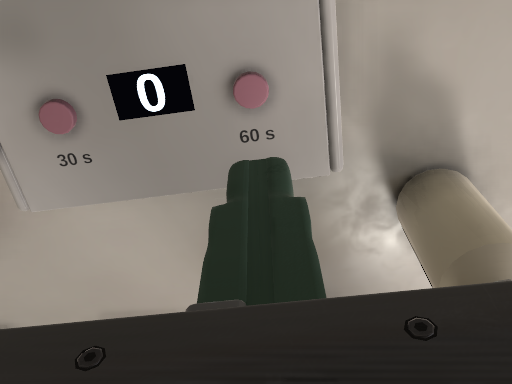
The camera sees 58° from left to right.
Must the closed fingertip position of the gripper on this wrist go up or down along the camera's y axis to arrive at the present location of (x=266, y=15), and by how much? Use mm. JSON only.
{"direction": "up", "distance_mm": 80}

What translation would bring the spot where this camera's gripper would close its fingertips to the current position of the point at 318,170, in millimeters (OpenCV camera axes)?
(33, -9, 92)

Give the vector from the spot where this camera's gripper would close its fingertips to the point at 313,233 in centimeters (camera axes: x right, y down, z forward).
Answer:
(4.5, 3.7, 21.6)

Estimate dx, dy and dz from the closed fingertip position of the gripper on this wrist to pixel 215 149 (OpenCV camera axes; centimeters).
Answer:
(-2.4, -2.0, 8.6)

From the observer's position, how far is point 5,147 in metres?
0.248

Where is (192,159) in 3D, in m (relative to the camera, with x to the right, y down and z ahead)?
(-0.035, -0.018, 0.252)

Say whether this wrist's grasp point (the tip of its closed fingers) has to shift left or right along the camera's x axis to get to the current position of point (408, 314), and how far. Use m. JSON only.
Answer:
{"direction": "right", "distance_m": 0.022}

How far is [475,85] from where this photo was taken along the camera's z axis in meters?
0.320

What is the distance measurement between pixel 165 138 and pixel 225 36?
62 millimetres

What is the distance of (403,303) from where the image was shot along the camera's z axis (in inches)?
2.90

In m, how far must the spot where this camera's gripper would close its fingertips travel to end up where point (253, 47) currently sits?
0.089

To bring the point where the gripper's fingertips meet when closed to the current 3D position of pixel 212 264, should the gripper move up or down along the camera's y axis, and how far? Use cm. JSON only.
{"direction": "down", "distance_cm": 2.0}

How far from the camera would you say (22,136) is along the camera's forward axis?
0.245 metres

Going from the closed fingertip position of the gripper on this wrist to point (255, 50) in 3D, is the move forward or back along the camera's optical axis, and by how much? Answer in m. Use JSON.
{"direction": "forward", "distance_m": 0.060}

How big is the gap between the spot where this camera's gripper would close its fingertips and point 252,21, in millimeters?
94

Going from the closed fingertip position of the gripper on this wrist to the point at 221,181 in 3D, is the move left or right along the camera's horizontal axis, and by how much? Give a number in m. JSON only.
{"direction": "left", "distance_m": 0.021}

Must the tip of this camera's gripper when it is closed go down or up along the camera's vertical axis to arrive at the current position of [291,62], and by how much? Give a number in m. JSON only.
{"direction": "up", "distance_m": 0.061}

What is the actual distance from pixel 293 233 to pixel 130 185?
16.5cm

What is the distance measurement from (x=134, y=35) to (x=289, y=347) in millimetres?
191

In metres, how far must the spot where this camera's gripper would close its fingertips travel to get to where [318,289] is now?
0.071
